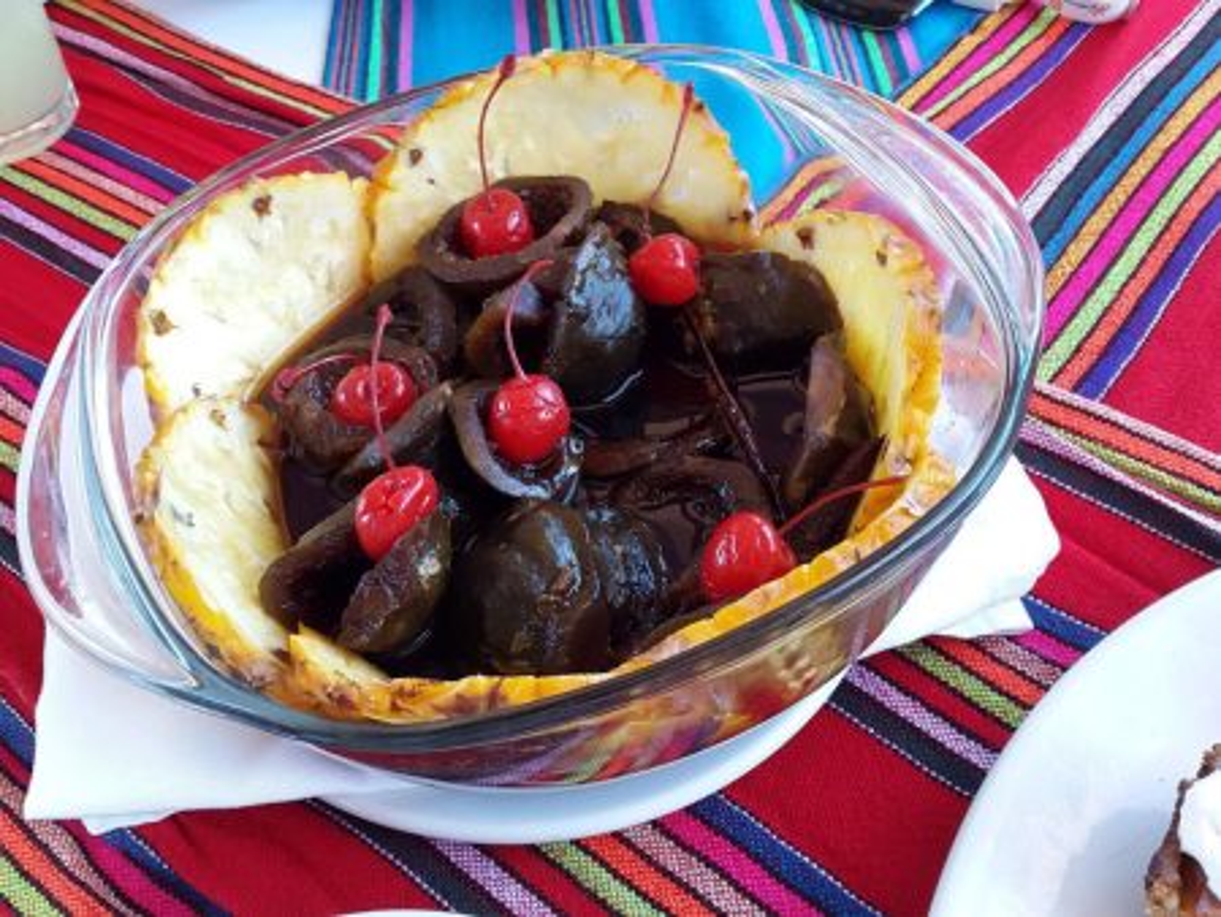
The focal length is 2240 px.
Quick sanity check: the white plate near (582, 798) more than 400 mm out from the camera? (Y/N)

Y.

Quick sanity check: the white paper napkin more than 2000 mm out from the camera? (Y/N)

N.

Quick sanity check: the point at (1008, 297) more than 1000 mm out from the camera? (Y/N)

N.

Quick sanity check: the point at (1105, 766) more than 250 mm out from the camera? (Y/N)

Y.

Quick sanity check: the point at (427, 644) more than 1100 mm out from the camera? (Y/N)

N.

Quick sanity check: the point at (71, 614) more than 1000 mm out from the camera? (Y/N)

N.

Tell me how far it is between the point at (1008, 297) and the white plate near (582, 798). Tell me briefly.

Around 191 mm.

